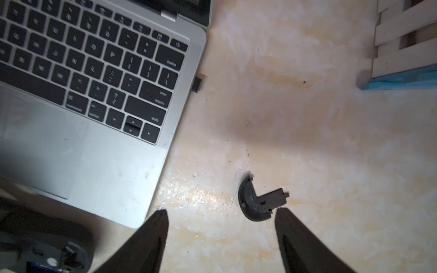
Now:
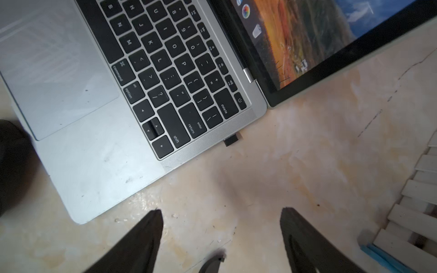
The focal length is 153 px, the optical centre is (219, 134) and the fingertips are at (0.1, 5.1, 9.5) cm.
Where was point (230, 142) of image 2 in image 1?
[197, 87]
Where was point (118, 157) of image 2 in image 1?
[126, 166]
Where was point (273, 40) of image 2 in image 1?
out of view
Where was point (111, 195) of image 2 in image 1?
[143, 194]
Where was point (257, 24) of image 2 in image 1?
out of view
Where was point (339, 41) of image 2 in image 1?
out of view
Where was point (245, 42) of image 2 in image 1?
out of view
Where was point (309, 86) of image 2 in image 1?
out of view
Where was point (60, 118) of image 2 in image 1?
[68, 173]
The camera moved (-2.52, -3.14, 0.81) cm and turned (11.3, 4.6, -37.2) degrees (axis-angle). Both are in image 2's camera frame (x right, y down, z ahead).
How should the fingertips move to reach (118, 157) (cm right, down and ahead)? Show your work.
Same point in image 1: (126, 166)
Lens distortion: small
With the camera's turn undone = (126, 166) rotated by (-11.3, -4.6, 37.2) degrees = (96, 126)
Parallax in y = 126 - 157 = -31 px
Pixels from centre = 126 - 134 = -8 px
Depth = (focal length · move down - pixels from centre · move ahead) / parallax = (153 · (-3.14) - (-8) · 0.81) / (-31) = (-480.42 - (-6.48)) / (-31) = -473.94 / (-31) = 15.3 cm
Right of the camera ≈ -10.2 cm
Down from the camera ≈ 2.1 cm
From the fingertips = (right, down, depth) - fingertips = (-10.2, 2.1, 15.3) - (0.1, 5.1, 9.5) = (-10.3, -3.0, 5.8) cm
Between the fingers? no
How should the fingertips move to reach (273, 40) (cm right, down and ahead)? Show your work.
Same point in image 1: out of view, so can't triangulate
Estimated depth ≈ 12.3 cm
Right of the camera ≈ 4.4 cm
Down from the camera ≈ -7.1 cm
From the fingertips = (right, down, depth) - fingertips = (4.4, -7.1, 12.3) - (0.1, 5.1, 9.5) = (4.3, -12.2, 2.8) cm
Between the fingers? no
